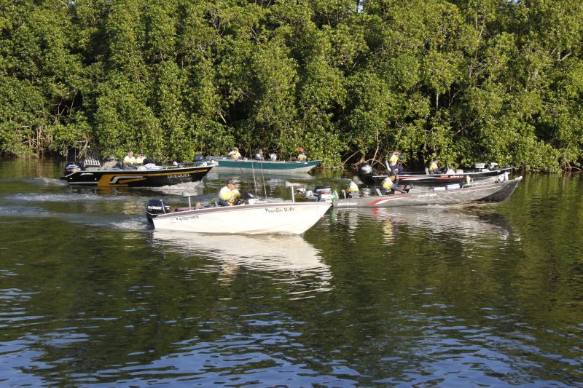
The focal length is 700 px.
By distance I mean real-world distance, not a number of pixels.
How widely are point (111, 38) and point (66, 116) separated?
31.0ft

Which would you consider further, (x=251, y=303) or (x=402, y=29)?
(x=402, y=29)

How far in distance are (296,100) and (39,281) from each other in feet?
134

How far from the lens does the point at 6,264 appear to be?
1966cm

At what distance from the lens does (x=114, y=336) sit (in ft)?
45.1

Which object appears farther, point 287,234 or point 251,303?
point 287,234

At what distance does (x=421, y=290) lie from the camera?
689 inches

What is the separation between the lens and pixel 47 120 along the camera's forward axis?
61531mm

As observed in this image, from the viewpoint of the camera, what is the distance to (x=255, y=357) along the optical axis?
12.9m

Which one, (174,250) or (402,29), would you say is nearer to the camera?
(174,250)

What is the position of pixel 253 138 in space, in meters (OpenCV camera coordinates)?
(-3.14, -4.54, 57.72)

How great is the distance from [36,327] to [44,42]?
175 feet

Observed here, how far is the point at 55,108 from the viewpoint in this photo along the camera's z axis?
64.2 m

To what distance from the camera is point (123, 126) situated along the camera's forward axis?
5581 centimetres

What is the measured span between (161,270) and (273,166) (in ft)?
105

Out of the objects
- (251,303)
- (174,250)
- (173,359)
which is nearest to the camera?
(173,359)

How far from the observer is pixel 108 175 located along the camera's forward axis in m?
38.9

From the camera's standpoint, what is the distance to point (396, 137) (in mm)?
54094

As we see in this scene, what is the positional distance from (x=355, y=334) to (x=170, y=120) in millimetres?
43829

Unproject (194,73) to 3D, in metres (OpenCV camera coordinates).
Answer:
(-8.06, -9.96, 58.28)

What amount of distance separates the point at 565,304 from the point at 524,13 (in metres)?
45.1

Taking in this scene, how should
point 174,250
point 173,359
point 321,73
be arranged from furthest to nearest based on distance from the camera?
point 321,73
point 174,250
point 173,359

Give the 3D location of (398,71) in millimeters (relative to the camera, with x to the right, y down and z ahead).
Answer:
(8245, -9455, 54344)
